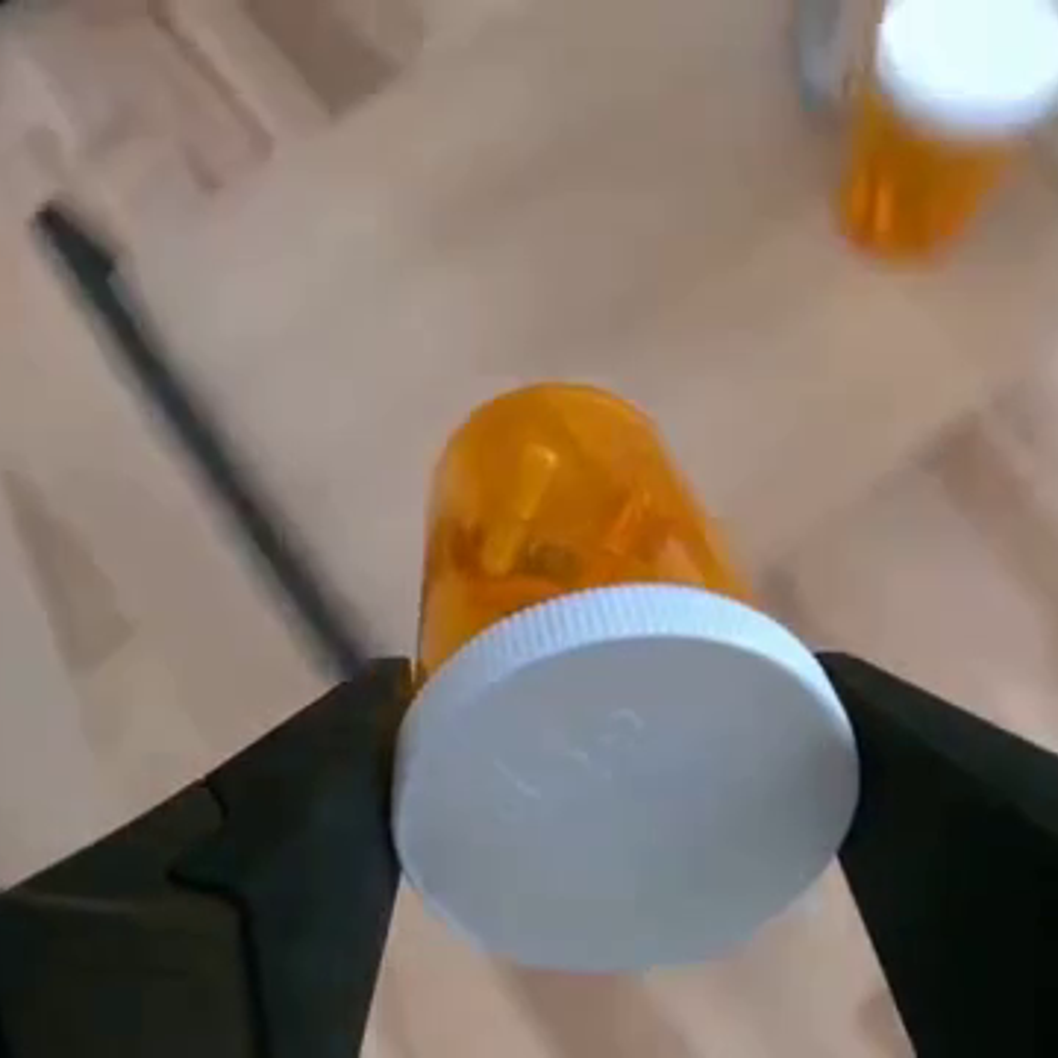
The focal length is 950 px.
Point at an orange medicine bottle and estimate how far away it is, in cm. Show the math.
Pixel: (624, 765)
Edges: (421, 658), (841, 712)
Size in the image = √((841 − 421)² + (712 − 658)²) = 423 px
Physical size ≈ 4.1 cm
Distance from the camera = focal length × physical size / size in the image = 950 × 4.1 / 423 = 9.2 cm
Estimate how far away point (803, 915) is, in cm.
36.6
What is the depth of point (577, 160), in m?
0.301
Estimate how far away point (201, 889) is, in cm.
5.8
